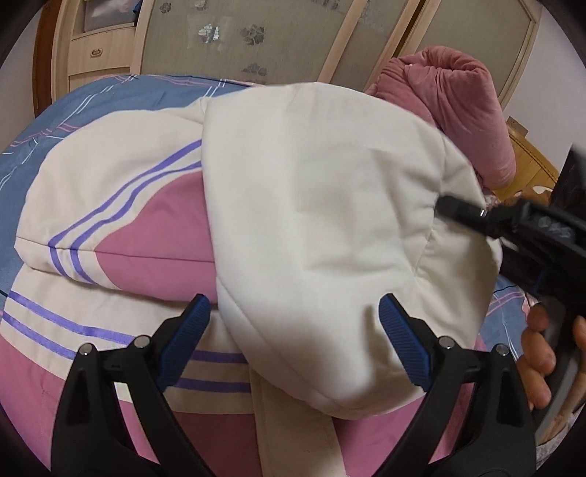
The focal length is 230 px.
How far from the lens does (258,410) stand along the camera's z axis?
4.27 inches

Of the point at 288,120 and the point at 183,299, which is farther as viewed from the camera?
the point at 288,120

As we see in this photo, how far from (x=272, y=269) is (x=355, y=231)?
0.055 metres

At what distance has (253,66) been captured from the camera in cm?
67.1

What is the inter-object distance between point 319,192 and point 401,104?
0.629 meters

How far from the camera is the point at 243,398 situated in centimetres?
11.2

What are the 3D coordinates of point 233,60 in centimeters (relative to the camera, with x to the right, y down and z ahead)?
(-22.7, -64.4, 63.6)

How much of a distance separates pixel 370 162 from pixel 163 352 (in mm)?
154

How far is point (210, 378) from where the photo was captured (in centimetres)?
11.3

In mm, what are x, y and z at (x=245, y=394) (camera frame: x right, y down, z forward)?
(-31, 101, 114)

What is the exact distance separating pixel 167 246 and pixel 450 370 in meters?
0.142

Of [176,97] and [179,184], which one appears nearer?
[179,184]

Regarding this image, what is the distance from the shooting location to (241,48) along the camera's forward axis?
0.605 metres

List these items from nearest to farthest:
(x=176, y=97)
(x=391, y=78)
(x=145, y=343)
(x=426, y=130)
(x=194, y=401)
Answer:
(x=145, y=343) < (x=194, y=401) < (x=426, y=130) < (x=176, y=97) < (x=391, y=78)

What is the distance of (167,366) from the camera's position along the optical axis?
61mm

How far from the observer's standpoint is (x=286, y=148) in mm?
144

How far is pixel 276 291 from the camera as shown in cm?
11.1
